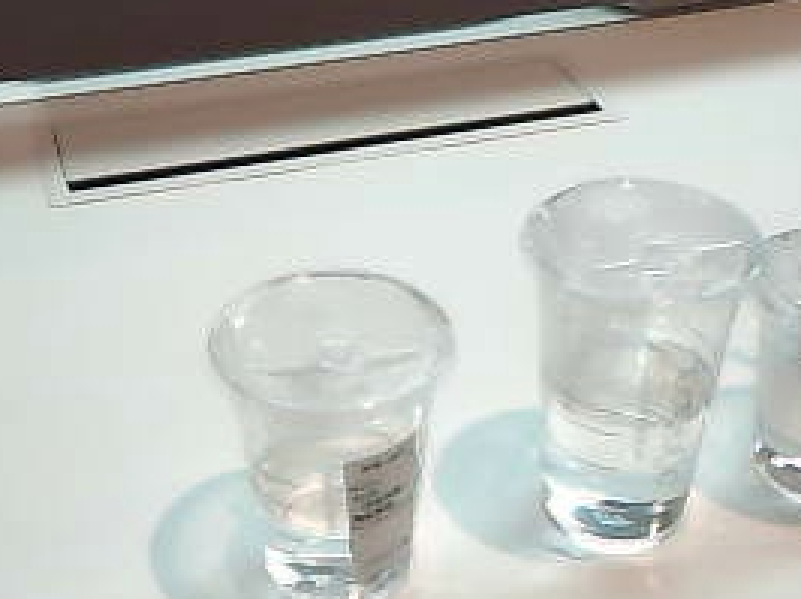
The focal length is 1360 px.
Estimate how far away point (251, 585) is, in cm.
59.0
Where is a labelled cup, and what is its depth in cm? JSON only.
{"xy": [335, 356], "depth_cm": 52.4}
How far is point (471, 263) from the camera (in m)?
0.806
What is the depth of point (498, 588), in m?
0.590
